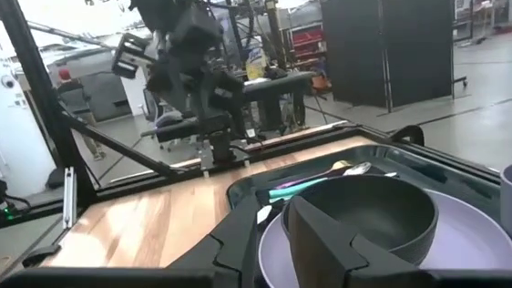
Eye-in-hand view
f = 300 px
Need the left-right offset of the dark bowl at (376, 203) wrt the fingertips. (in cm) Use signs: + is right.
14.7
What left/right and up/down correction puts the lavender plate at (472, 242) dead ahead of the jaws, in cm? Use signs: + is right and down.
(23.1, 13.8)
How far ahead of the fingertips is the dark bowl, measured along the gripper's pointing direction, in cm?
21.2
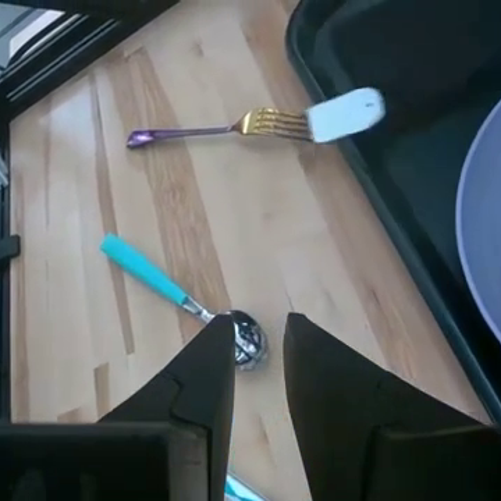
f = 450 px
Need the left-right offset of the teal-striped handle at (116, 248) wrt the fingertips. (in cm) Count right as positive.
-9.9
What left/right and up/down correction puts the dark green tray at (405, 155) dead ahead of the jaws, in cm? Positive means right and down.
(12.1, -1.0)
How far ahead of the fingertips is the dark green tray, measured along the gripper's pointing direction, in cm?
22.0
